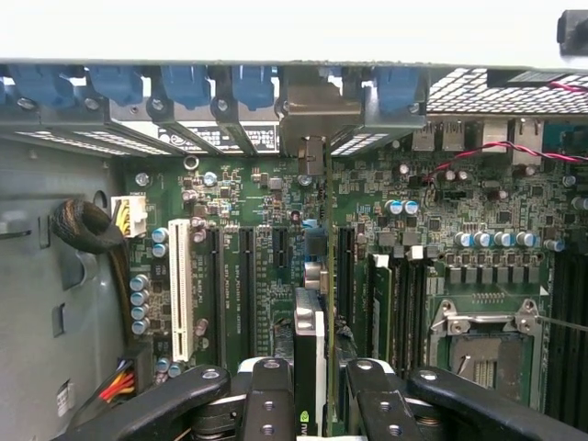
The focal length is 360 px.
- the gpu near (310, 344)–the CPU socket near (483, 344) distance: 16.5 centimeters
- closer to camera (the green motherboard near (248, 197) vs the gpu near (310, 344)): the gpu
- which farther the CPU socket near (483, 344) or point (51, 189): the CPU socket near (483, 344)
- point (15, 427) z distance from camera: 14.1 centimeters
- depth reading for point (197, 240): 21.7 centimeters
- estimated depth of point (427, 418): 9.1 centimeters
